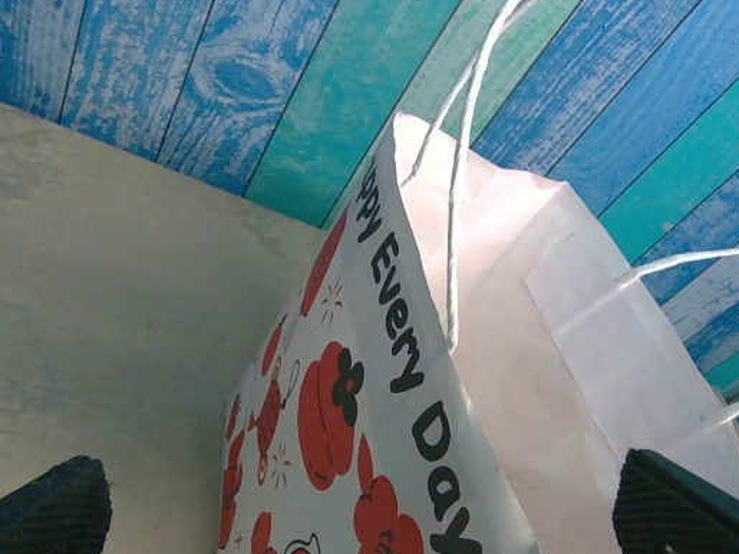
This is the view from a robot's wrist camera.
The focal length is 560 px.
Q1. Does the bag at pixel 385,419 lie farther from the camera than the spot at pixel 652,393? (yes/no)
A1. No.

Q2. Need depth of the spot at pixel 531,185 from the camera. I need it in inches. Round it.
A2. 11 in.

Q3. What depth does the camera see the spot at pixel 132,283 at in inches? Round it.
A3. 18 in.

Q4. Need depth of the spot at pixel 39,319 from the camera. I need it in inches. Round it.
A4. 15 in.

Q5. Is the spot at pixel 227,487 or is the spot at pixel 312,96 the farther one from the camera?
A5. The spot at pixel 312,96.

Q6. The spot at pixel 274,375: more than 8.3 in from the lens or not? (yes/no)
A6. Yes.

